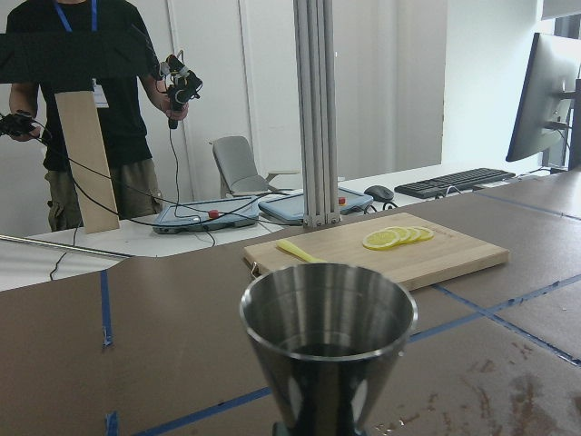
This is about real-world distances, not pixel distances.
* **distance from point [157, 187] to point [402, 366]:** 148.2 cm
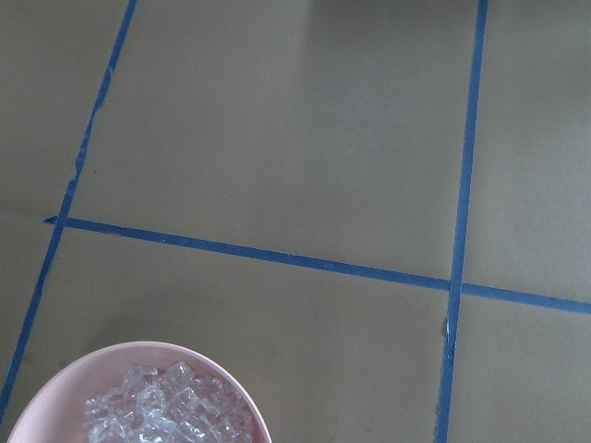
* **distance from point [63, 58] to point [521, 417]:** 60.3 cm
